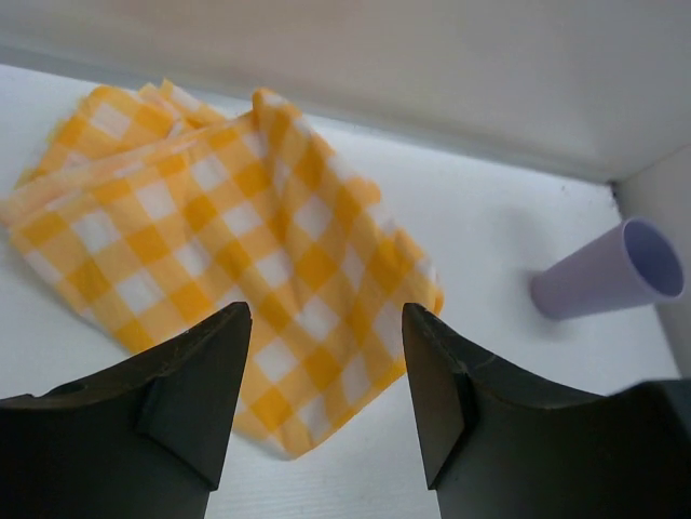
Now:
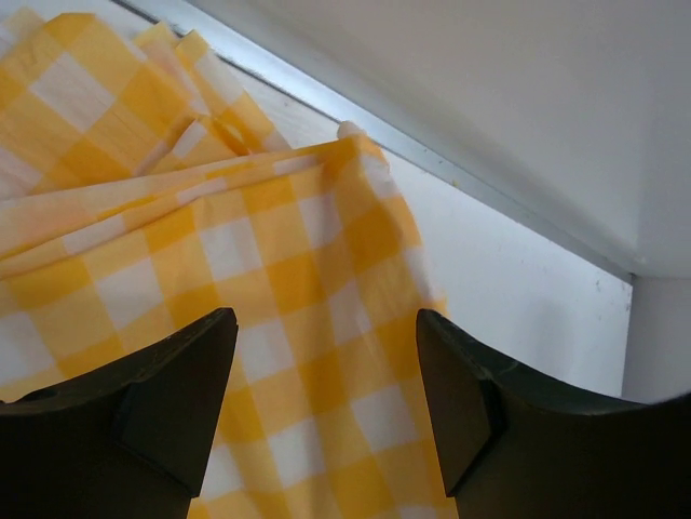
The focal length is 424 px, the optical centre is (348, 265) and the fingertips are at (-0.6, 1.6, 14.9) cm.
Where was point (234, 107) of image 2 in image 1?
[197, 112]
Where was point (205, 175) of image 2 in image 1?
[184, 139]
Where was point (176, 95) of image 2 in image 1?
[163, 114]
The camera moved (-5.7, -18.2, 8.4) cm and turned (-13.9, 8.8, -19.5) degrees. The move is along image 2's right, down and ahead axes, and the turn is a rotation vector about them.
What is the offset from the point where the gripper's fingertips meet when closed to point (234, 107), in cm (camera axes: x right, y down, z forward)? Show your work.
Match in image 1: (197, 112)
Lens distortion: small
Corrected for the turn = (197, 112) rotated by (13.9, -8.8, 19.5) degrees = (185, -99)
Shift in y = -99 - 107 = -206 px
Pixels from centre = -99 - 265 = -364 px
Depth = (focal length · move down - pixels from centre · move ahead) / shift = (424 · (-18.2) - (-364) · 8.4) / (-206) = (-7716.8 - (-3057.6)) / (-206) = -4659.2 / (-206) = 22.6 cm
Right of the camera = (x - centre x) · depth / focal length = (234 - 348) · 22.6 / 424 = -6.1 cm
Down from the camera = (y - centre y) · depth / focal length = (107 - 265) · 22.6 / 424 = -8.4 cm
From the fingertips = (right, down, depth) - fingertips = (-6.1, -8.4, 22.6) - (-0.6, 1.6, 14.9) = (-5.5, -10.0, 7.7) cm
If I closed now, would that point be between the fingertips? no
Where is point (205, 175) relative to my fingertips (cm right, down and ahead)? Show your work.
Match in image 1: (184, 139)
Lens distortion: small
Corrected for the turn = (184, 139) rotated by (13.9, -8.8, 19.5) degrees = (160, -71)
Shift in y = -71 - 175 = -246 px
Pixels from centre = -71 - 265 = -336 px
Depth = (focal length · move down - pixels from centre · move ahead) / shift = (424 · (-18.2) - (-336) · 8.4) / (-246) = (-7716.8 - (-2822.4)) / (-246) = -4894.4 / (-246) = 19.9 cm
Right of the camera = (x - centre x) · depth / focal length = (205 - 348) · 19.9 / 424 = -6.7 cm
Down from the camera = (y - centre y) · depth / focal length = (175 - 265) · 19.9 / 424 = -4.2 cm
From the fingertips = (right, down, depth) - fingertips = (-6.7, -4.2, 19.9) - (-0.6, 1.6, 14.9) = (-6.1, -5.8, 5.0) cm
If I closed now, would that point be between the fingertips? no
